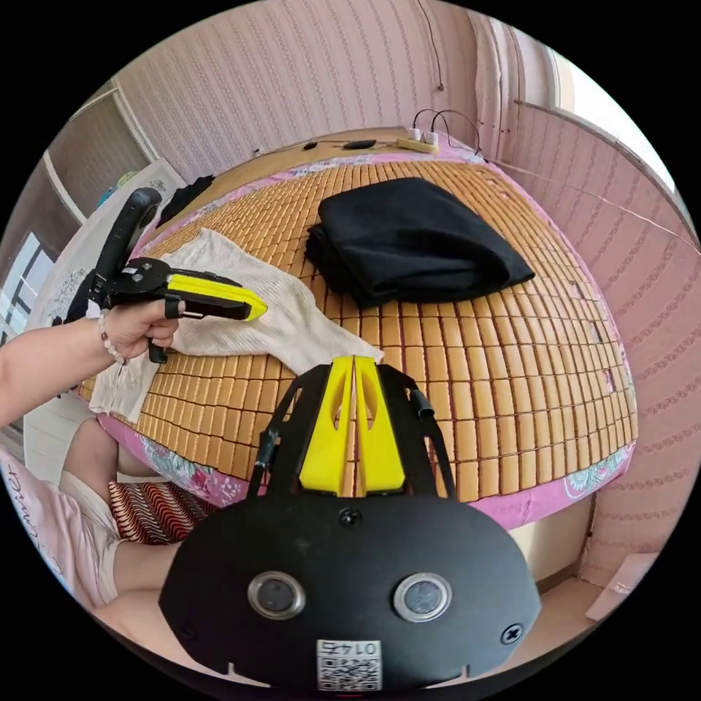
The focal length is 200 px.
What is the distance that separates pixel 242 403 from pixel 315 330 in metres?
0.130

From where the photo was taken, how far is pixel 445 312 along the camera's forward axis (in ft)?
0.760

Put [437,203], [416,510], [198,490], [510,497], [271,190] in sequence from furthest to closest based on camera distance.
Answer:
[271,190], [437,203], [198,490], [510,497], [416,510]

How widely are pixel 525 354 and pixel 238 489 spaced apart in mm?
377

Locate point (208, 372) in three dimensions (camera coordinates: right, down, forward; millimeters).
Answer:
(-212, 22, 260)

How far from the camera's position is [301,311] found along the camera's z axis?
0.263m

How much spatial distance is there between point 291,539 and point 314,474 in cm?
2.4

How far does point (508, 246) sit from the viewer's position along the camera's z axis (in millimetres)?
231

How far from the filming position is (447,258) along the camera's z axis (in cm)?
19.5

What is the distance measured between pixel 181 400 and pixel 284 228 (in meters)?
0.387

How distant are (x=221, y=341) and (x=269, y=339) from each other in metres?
0.086

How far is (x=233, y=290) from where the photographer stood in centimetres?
19.7

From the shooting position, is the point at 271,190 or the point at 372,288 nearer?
the point at 372,288

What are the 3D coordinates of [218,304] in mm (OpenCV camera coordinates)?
(-140, -57, 186)

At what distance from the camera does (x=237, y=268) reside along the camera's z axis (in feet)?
1.119

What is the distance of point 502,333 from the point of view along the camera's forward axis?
0.208 m

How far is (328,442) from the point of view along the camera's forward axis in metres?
0.071

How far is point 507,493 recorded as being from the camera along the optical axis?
143mm

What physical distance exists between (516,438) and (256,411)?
0.292 metres

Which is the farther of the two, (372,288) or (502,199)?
(502,199)

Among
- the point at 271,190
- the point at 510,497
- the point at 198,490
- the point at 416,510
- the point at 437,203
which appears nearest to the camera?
the point at 416,510

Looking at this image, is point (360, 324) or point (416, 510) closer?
point (416, 510)

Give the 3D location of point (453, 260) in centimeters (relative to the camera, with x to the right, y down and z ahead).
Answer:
(11.1, -10.6, 19.2)
